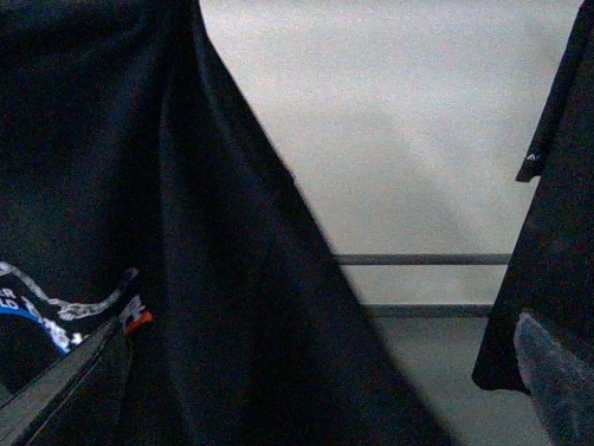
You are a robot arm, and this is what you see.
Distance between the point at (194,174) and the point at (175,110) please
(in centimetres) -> 2.9
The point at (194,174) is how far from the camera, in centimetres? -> 20.9
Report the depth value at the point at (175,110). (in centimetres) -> 20.4
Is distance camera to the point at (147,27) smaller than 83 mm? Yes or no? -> No
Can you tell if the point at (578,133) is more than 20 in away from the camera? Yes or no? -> Yes
